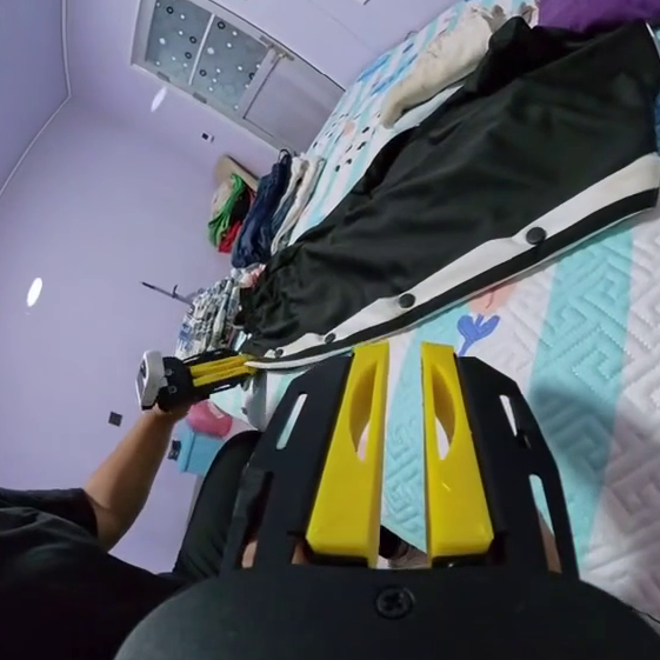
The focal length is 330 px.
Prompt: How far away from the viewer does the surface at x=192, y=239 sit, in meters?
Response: 2.506 m

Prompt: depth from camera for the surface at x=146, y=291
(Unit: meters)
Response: 2.349 m

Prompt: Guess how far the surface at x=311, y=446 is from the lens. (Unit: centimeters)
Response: 8.0 cm

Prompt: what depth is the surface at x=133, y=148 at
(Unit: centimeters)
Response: 227.6 cm

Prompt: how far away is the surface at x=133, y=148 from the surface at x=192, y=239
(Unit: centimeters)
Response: 94.8 cm

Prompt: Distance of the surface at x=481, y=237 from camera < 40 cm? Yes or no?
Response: yes

